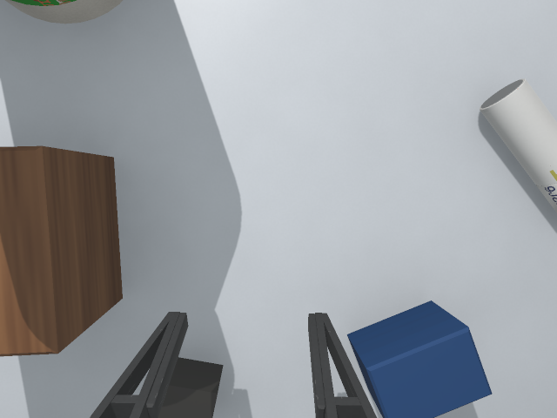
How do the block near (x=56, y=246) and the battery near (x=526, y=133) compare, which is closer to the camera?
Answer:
block
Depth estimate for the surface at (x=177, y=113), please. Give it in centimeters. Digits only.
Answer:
15.1
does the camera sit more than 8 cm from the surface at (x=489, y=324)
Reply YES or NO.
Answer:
YES.
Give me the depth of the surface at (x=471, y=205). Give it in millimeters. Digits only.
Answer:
160
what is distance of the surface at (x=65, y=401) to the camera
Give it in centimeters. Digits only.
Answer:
15.8
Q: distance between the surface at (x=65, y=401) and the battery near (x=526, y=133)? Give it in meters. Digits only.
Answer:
0.218
